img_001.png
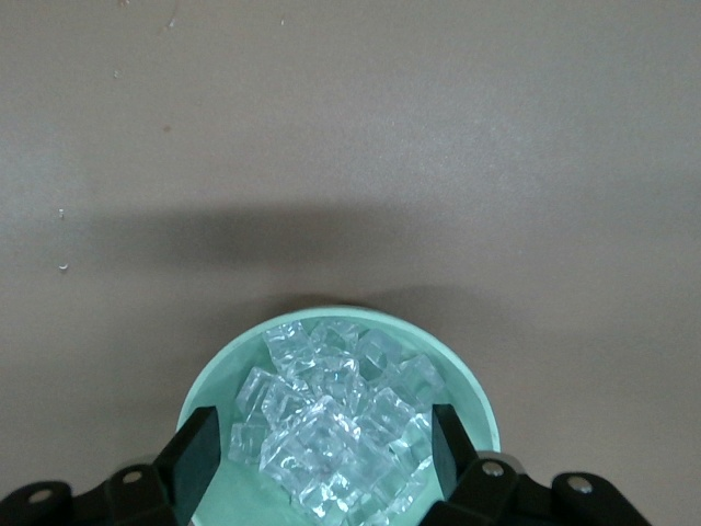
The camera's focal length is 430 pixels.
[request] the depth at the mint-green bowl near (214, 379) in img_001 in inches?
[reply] Roughly 6.9 in from the viewpoint.
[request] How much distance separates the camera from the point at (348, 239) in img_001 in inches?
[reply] About 8.4 in.
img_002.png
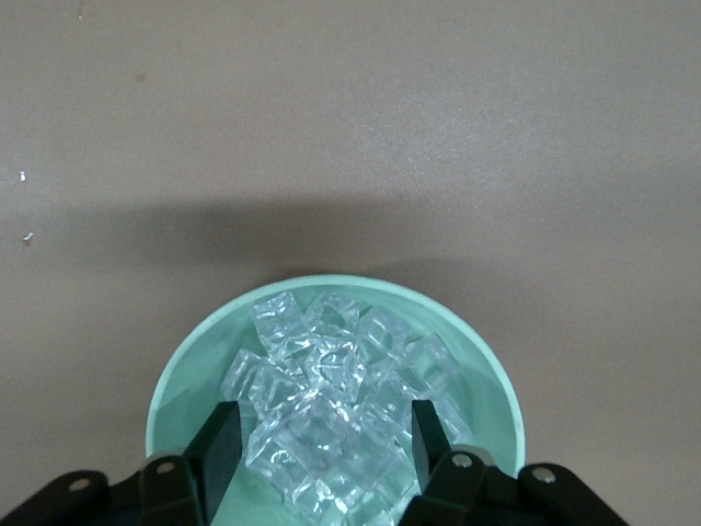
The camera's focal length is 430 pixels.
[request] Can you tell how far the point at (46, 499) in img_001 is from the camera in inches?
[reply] I'd estimate 3.8 in.
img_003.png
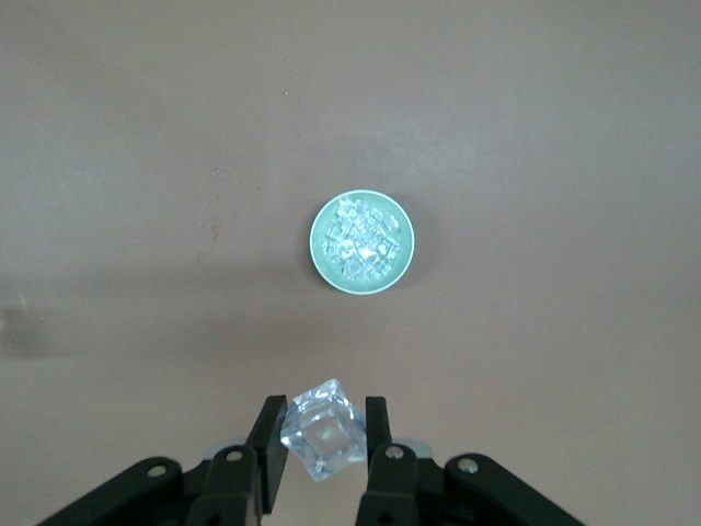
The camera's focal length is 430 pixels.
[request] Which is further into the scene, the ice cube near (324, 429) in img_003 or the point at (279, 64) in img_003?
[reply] The point at (279, 64) in img_003 is further away.
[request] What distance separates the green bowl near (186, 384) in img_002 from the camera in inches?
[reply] Depth: 6.3 in.
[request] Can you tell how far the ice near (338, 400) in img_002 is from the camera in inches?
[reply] That's 7.0 in.
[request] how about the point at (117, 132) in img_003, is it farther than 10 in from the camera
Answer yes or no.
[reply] yes
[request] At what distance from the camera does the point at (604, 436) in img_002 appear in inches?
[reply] The point at (604, 436) in img_002 sits about 8.1 in away.
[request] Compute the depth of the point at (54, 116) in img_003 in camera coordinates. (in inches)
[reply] 22.5 in from the camera.
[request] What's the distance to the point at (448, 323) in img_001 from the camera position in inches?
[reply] Its depth is about 8.6 in.
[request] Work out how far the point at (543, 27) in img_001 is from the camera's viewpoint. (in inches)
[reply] The point at (543, 27) in img_001 sits about 7.7 in away.
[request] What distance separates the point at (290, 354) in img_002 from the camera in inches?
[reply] I'd estimate 6.8 in.
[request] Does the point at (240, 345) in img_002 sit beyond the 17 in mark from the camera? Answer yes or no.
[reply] no
